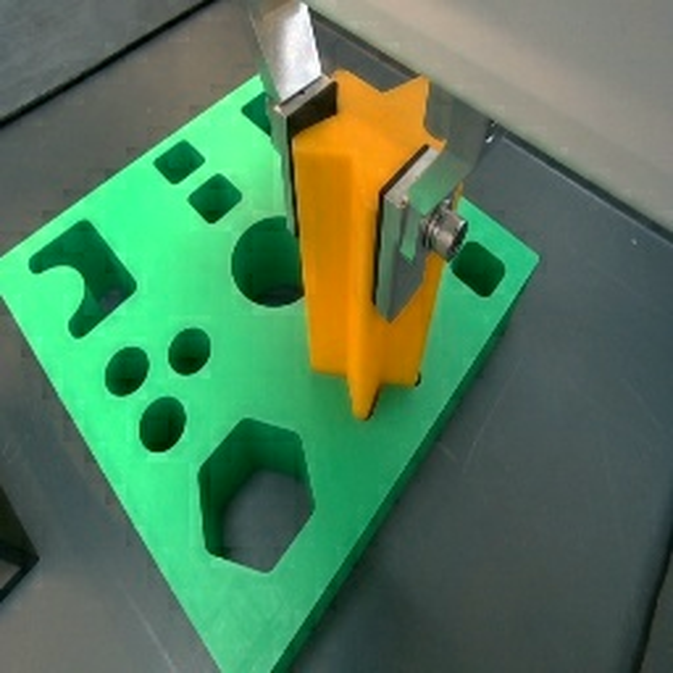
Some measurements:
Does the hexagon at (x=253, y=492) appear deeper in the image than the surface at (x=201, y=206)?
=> no
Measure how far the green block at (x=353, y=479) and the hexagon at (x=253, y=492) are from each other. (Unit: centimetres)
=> Around 8 centimetres, point to point.
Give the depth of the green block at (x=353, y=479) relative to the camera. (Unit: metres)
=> I'd say 0.19 metres.
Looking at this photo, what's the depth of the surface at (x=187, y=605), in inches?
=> 7 inches.
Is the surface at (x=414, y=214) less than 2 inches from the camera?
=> no
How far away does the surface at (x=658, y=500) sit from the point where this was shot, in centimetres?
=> Its depth is about 24 centimetres.
